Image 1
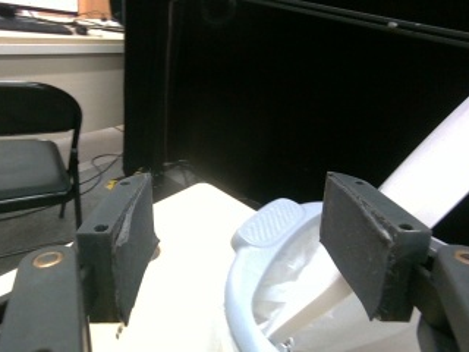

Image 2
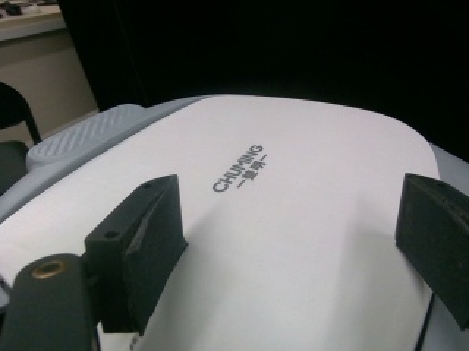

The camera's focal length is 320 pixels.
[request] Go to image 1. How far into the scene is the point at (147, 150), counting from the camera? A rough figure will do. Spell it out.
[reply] one hundred sixty-eight centimetres
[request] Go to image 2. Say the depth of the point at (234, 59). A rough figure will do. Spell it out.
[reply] one hundred twenty-eight centimetres
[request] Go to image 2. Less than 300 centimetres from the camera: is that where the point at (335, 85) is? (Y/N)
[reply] Y
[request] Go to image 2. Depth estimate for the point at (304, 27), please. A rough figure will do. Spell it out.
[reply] one hundred seven centimetres
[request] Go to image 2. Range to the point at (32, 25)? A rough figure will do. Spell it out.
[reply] one hundred forty-three centimetres
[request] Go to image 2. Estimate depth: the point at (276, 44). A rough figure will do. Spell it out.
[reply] one hundred sixteen centimetres
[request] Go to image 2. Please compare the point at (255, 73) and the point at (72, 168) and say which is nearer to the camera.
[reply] the point at (72, 168)
